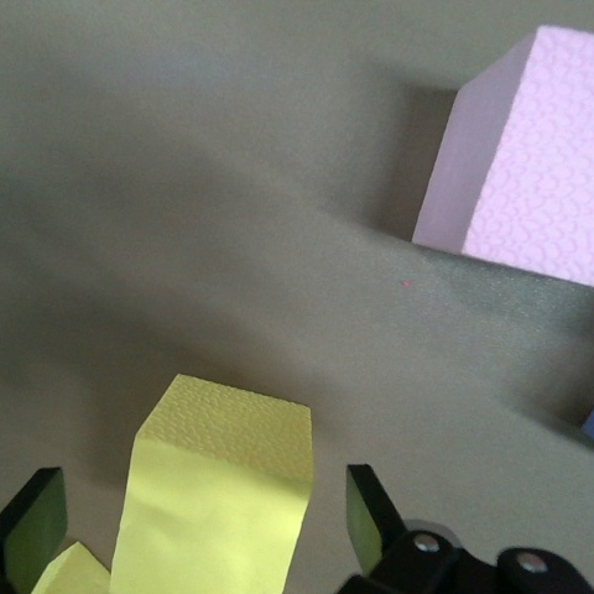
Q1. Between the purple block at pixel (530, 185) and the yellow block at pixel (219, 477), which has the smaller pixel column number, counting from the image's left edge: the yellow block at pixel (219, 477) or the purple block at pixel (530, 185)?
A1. The yellow block.

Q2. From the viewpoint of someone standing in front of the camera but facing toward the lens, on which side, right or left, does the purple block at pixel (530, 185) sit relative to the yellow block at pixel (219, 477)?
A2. Left.

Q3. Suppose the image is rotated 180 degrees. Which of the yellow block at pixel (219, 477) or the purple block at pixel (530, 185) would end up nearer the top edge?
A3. The yellow block.

